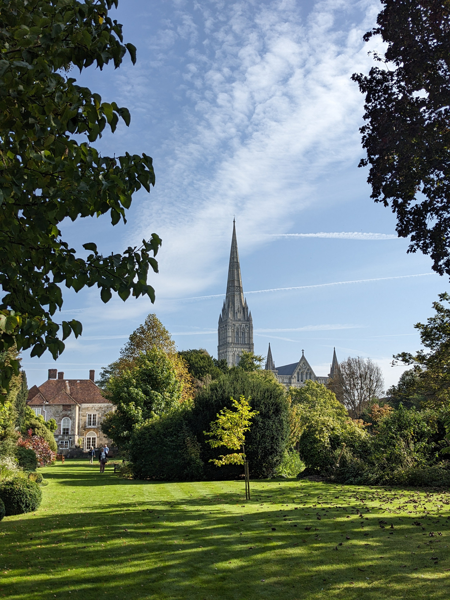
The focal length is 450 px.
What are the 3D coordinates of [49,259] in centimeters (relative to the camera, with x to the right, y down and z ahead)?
(-167, -38, 430)

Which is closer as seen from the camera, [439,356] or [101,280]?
[101,280]

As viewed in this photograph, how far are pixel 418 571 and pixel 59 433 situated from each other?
52462 millimetres

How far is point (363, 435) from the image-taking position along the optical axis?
2088 centimetres

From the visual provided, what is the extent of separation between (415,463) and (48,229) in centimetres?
1844

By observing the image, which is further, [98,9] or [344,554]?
[344,554]

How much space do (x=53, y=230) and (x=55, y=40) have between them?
5.41 ft

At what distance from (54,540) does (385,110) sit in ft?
43.4

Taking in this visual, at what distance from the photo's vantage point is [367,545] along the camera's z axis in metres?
8.44

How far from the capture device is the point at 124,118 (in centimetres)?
422

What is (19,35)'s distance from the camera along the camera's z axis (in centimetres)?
365

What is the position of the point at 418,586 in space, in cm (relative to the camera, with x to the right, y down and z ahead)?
(277, 410, 650)

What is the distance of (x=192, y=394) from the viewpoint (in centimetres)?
4003

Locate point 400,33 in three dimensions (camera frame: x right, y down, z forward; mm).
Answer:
(4531, -6891, 11711)

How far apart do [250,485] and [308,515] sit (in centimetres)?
808

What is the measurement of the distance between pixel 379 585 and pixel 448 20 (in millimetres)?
12508

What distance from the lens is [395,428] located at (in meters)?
19.2

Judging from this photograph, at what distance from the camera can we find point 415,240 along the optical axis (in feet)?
41.3

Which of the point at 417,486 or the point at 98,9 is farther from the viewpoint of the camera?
the point at 417,486

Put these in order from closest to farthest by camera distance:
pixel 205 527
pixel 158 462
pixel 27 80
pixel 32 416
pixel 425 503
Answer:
pixel 27 80, pixel 205 527, pixel 425 503, pixel 158 462, pixel 32 416

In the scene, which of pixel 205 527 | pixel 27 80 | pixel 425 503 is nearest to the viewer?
pixel 27 80

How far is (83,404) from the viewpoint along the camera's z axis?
2195 inches

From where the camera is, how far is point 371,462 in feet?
63.2
